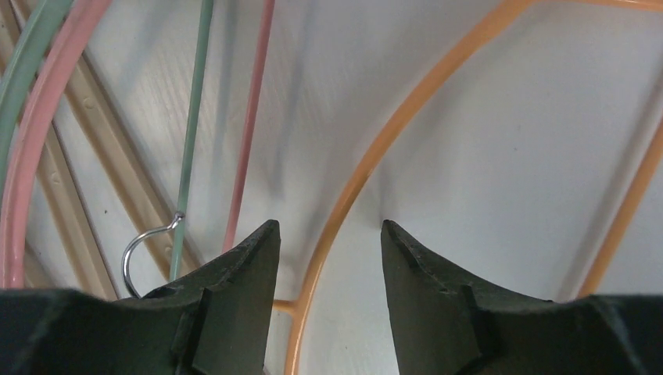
In this image, the point at (374, 216) is behind the point at (217, 263) by roughly 61 millimeters.
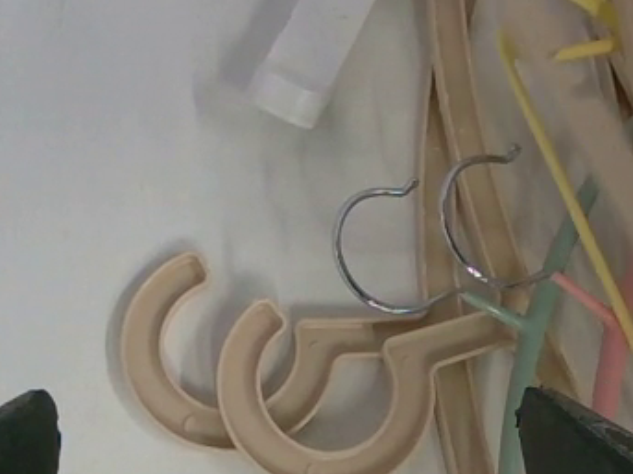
In this image, the point at (469, 59) is behind the point at (107, 406) by roughly 81 millimeters.
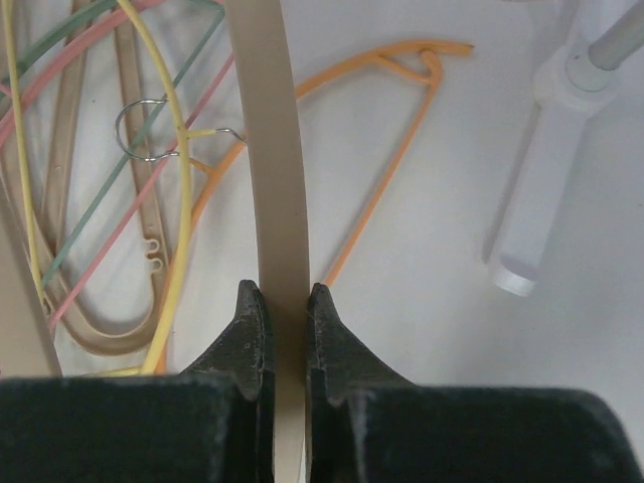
In this image, the point at (483, 171) is behind the point at (213, 381) by roughly 314 millimeters.
